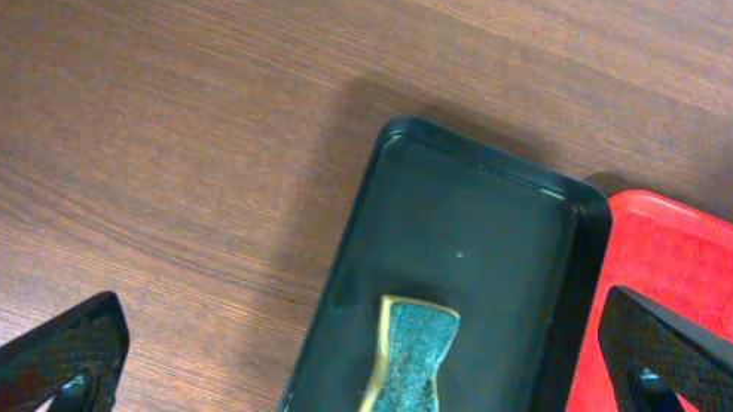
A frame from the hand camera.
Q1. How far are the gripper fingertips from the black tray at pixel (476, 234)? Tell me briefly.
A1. My estimate: 30.4 cm.

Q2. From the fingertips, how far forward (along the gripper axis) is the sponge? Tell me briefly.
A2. I'd say 18.0 cm.

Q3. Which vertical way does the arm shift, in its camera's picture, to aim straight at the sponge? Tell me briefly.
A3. It's down.

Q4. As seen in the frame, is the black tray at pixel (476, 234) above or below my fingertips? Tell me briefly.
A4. The black tray at pixel (476, 234) appears above the fingertips in the frame.

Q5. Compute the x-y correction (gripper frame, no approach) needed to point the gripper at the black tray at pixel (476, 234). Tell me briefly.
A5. Go 8.7 cm right and 16.0 cm down.

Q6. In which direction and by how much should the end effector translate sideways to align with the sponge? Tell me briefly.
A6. Just about 3.5 cm right.

